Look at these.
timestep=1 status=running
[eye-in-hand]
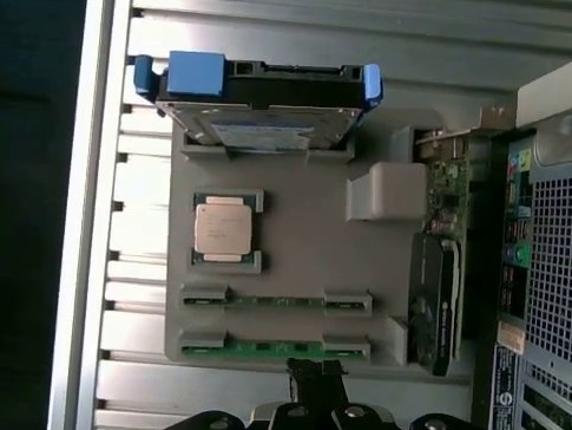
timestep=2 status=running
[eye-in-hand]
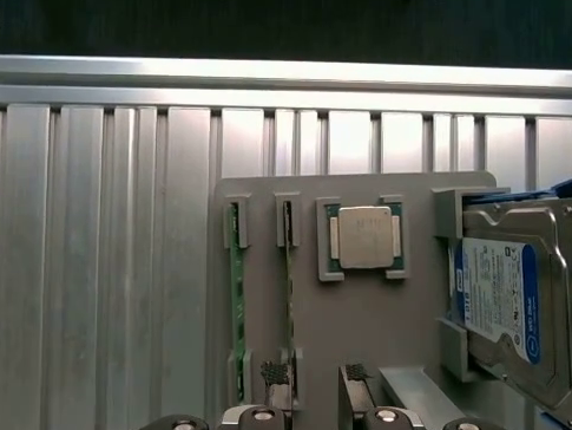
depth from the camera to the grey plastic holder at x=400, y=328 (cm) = 34
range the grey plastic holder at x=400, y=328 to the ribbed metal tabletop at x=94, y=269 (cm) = 23
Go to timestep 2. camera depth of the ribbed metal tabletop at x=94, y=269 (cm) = 35
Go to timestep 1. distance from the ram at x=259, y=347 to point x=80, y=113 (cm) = 24
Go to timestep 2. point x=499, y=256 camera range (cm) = 26
